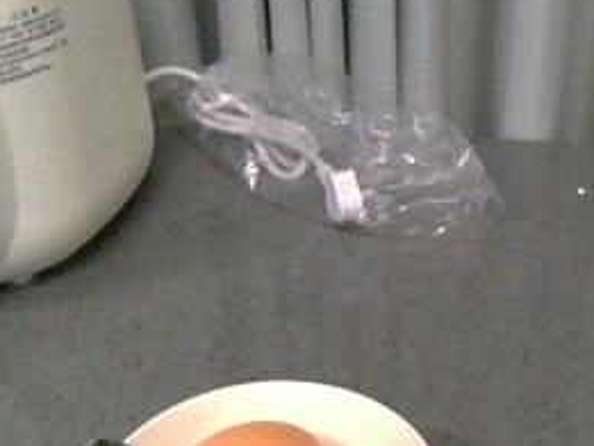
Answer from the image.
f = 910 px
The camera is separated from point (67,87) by 480 mm.
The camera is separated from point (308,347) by 458 mm.
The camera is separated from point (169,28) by 681 mm.
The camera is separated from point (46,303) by 506 mm.
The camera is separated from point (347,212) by 554 mm.
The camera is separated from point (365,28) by 662 mm.
